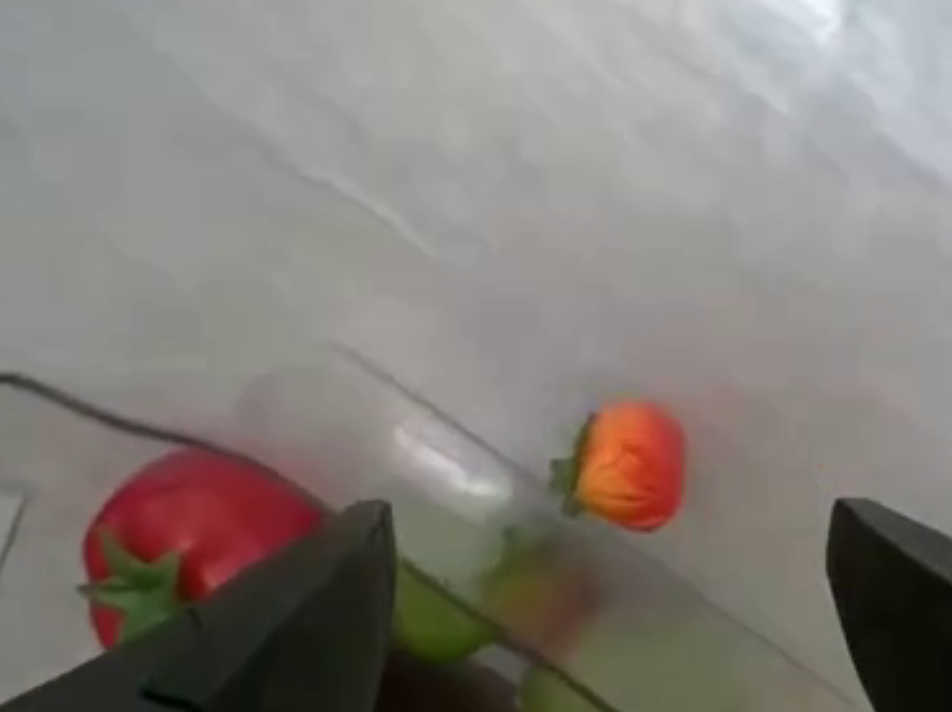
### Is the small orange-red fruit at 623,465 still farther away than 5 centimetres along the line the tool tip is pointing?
yes

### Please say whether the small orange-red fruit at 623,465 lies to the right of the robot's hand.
yes

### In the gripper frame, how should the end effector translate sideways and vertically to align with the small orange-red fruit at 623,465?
1.0 centimetres right, 3.4 centimetres down

